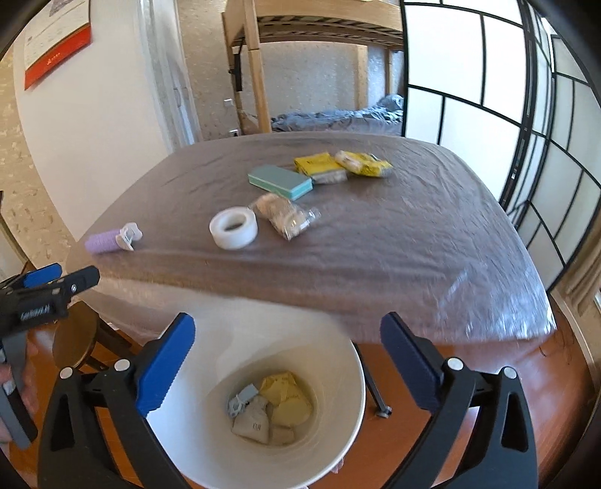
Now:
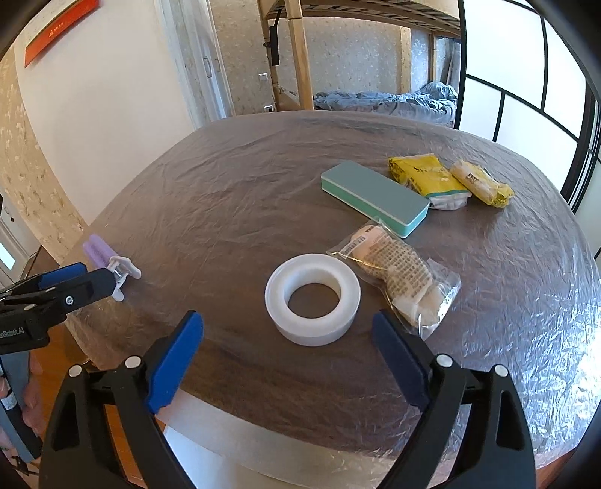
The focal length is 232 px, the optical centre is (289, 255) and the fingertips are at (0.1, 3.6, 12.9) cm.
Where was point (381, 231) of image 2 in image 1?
[273, 194]
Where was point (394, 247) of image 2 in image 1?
[277, 199]
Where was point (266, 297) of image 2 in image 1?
[210, 228]
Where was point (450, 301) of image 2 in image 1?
[309, 221]
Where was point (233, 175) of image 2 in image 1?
[197, 181]
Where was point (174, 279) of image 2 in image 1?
[162, 235]
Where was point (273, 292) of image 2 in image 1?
[213, 225]
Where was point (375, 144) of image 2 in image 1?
[292, 153]
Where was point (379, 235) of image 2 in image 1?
[271, 196]
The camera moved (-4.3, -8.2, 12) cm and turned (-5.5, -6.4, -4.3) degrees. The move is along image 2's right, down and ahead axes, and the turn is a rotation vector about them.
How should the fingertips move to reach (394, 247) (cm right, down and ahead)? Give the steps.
In image 1: (277, 199)
Lens distortion: too large to triangulate
Estimated depth ≈ 13.0 cm
Right of the camera ≈ 6.3 cm
Down from the camera ≈ -0.5 cm
Offset = (right, down, depth) − fingertips = (6.3, -0.5, 13.0) − (0.1, 3.6, 12.9) = (6.2, -4.1, 0.1) cm
Between the fingers? no
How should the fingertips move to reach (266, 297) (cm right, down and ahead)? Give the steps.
In image 1: (210, 228)
Lens distortion: small
With the camera's turn undone = (210, 228) rotated by (5.5, 6.4, 4.3) degrees = (240, 201)
Shift in y = 201 − 297 = -96 px
Pixels from centre = 201 − 255 = -54 px
Depth = (focal length × move down − pixels from centre × move ahead) ÷ shift = (232 × (-8.2) − (-54) × 12) ÷ (-96) = (-1902.4 − (-648)) ÷ (-96) = -1254.4 ÷ (-96) = 13.1 cm
Right of the camera = (x − centre x) × depth ÷ focal length = (266 − 289) × 13.1 ÷ 232 = -1.3 cm
Down from the camera = (y − centre y) × depth ÷ focal length = (297 − 255) × 13.1 ÷ 232 = 2.4 cm
Offset = (right, down, depth) − fingertips = (-1.3, 2.4, 13.1) − (0.1, 3.6, 12.9) = (-1.4, -1.2, 0.2) cm
Between the fingers? maybe
